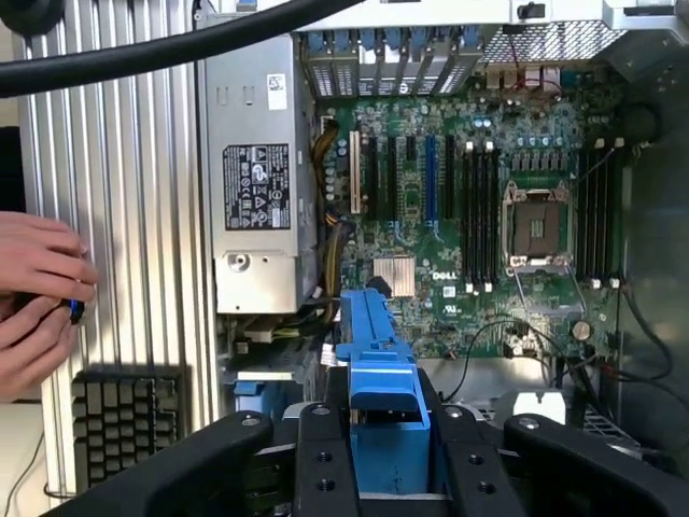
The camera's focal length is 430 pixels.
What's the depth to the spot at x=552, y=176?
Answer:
That's 45.5 cm.
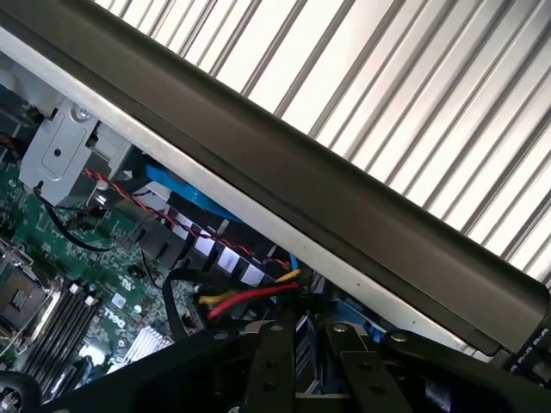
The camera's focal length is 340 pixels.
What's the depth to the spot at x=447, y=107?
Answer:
That's 30.1 cm.
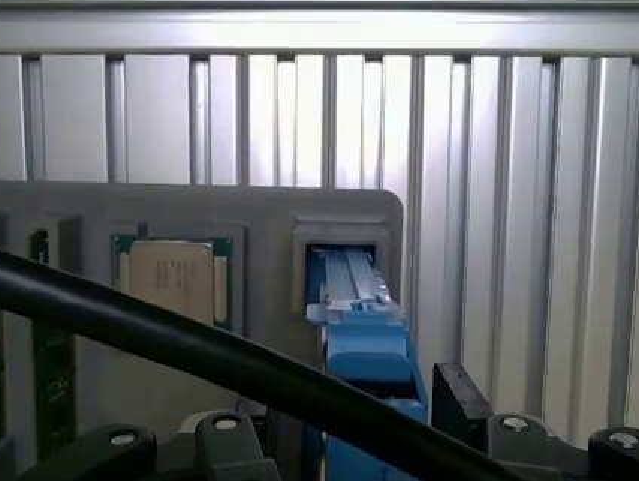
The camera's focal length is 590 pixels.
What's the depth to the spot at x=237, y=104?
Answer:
That's 27.1 cm.
